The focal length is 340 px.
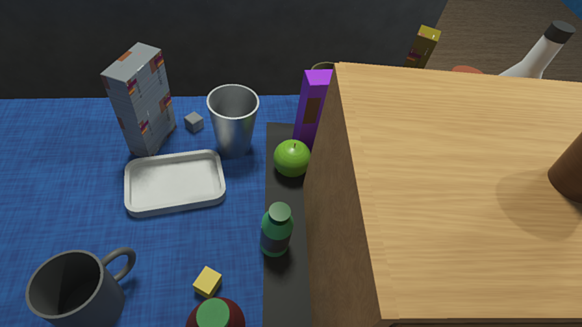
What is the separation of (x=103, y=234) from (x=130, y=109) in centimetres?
19.2

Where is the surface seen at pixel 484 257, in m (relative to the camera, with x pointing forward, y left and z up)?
(0.270, -0.154, -0.075)

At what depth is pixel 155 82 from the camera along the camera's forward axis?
54.1 cm

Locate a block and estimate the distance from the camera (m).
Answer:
(207, 282), 0.461 m

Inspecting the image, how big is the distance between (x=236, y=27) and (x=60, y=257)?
644 mm

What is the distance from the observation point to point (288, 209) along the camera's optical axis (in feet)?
1.510

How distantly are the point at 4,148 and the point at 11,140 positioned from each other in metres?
0.020

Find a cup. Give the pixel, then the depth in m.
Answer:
(233, 128), 0.555 m

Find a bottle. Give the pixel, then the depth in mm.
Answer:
(276, 230), 462 mm

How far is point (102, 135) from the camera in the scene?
62.8 cm

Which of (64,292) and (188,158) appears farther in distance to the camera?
(188,158)

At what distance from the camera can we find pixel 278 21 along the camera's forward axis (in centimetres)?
84.7

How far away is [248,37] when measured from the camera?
86.7 centimetres

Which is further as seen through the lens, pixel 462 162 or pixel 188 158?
pixel 188 158

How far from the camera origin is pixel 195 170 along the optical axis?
0.599m

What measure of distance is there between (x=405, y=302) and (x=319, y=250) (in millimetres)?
209

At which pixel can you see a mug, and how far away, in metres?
(76, 286), 0.453 metres

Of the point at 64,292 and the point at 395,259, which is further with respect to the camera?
the point at 64,292

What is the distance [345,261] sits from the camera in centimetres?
32.3

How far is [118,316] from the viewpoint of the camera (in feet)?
1.447

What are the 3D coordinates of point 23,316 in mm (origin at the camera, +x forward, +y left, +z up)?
(432, 340, -195)
